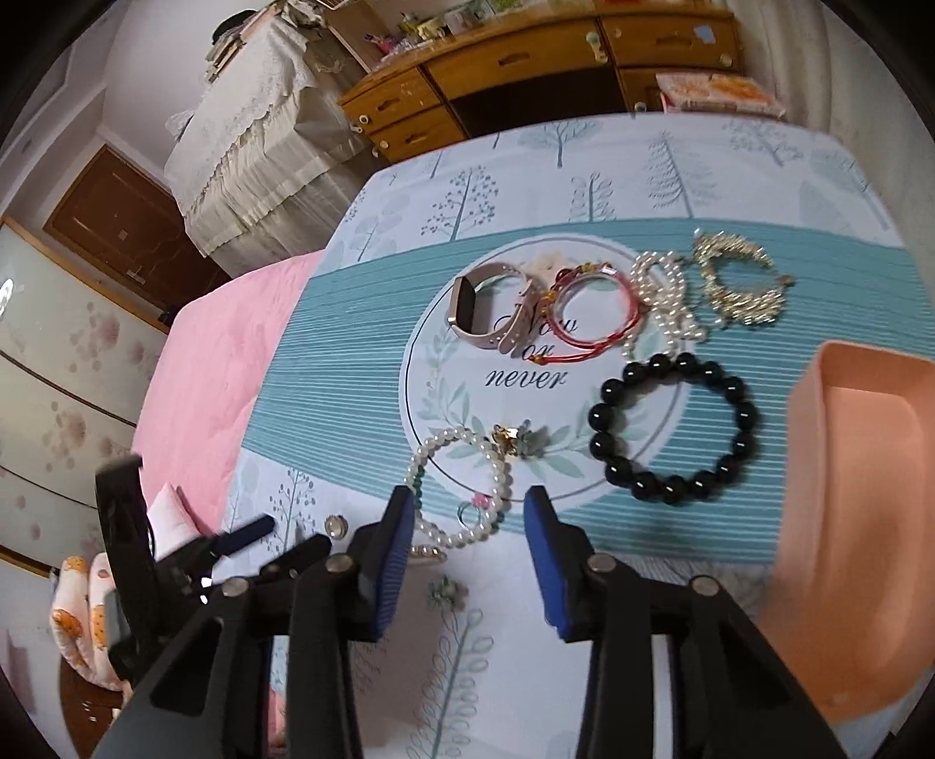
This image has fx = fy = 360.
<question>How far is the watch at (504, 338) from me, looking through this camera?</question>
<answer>21.8 cm</answer>
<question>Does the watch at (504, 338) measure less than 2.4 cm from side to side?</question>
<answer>no</answer>
